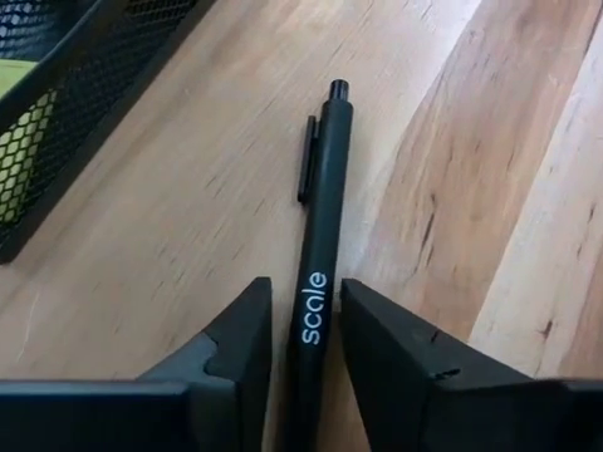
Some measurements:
Please verify whether the lens is less than 2 inches from the organizer located at column 9, row 114.
1) Yes
2) No
2) No
Let me check the distance from the spot at pixel column 420, row 414 to the organizer located at column 9, row 114.
1) 7 inches
2) 4 inches
2) 4 inches
Pick the farther one: the spot at pixel column 420, row 414 or the spot at pixel column 200, row 304.
1) the spot at pixel column 420, row 414
2) the spot at pixel column 200, row 304
2) the spot at pixel column 200, row 304
The spot at pixel column 14, row 113 is how far from the camera?
1) 2 inches
2) 4 inches
2) 4 inches
distance camera the spot at pixel column 520, row 165
1) 2 inches
2) 5 inches
2) 5 inches
How far is the spot at pixel column 224, row 183 from where the picture was taken? No need to be exact.
4 inches
The spot at pixel column 196, row 69 is how far from the camera?
1) 2 inches
2) 3 inches
3) 5 inches
3) 5 inches
